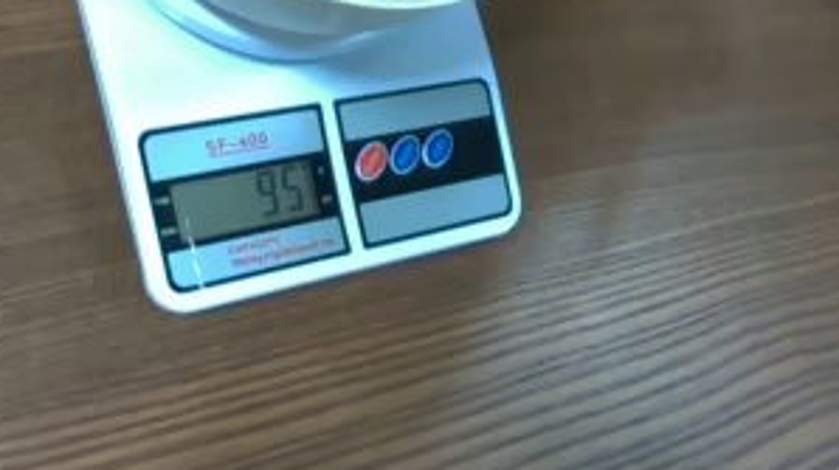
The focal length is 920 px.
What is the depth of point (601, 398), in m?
0.38
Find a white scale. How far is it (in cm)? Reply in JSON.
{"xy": [311, 150], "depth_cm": 32.7}
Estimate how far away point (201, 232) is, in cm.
30.9
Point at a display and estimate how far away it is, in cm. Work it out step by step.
Position in the image: (260, 198)
Opposite edges: (177, 215), (315, 186)
Size in the image = √((315 − 177)² + (215 − 186)²) = 141 px
Real size ≈ 5.0 cm
Distance from the camera = focal length × real size ÷ size in the image = 920 × 5.0 ÷ 141 = 32.6 cm
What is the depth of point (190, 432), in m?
0.31
